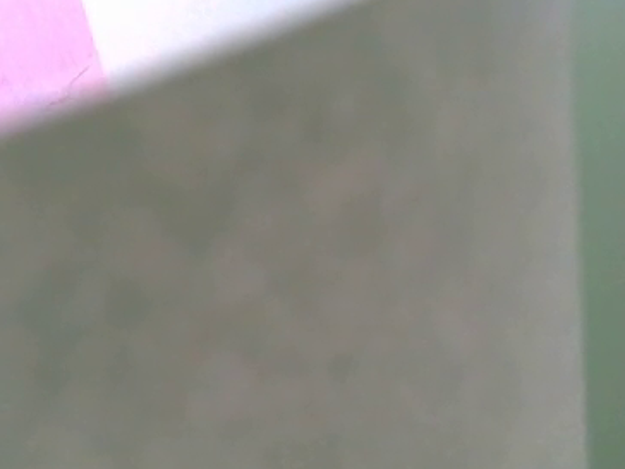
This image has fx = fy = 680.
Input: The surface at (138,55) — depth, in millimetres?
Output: ~78 millimetres
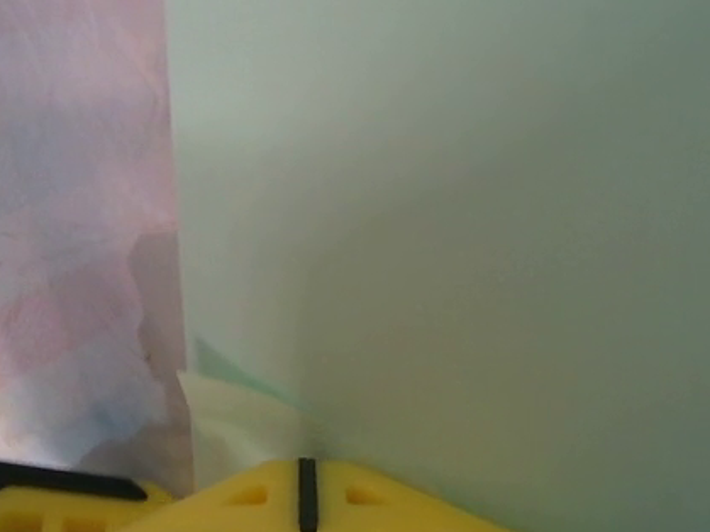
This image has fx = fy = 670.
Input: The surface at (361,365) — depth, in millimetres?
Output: ~83 millimetres
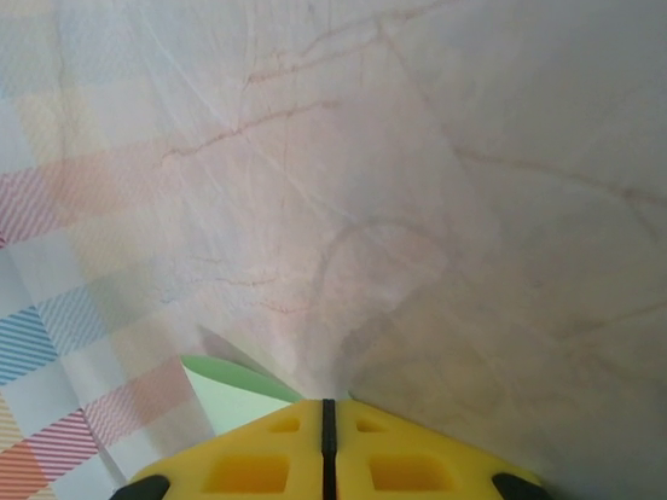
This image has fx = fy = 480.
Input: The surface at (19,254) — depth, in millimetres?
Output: ~470 millimetres
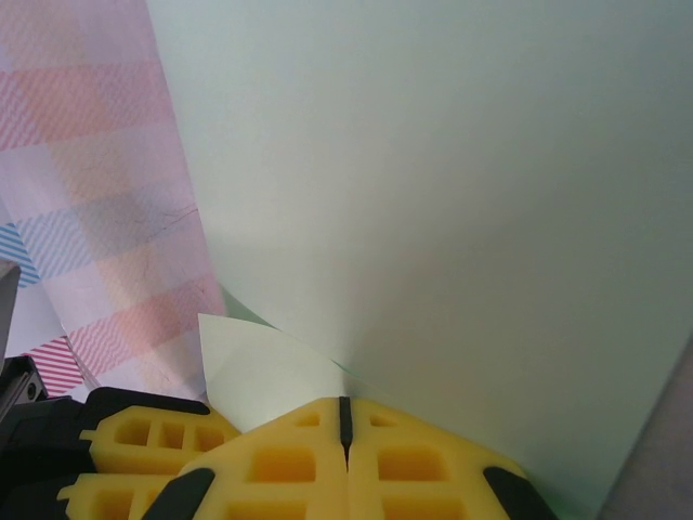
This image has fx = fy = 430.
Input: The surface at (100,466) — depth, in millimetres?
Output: ~123 millimetres
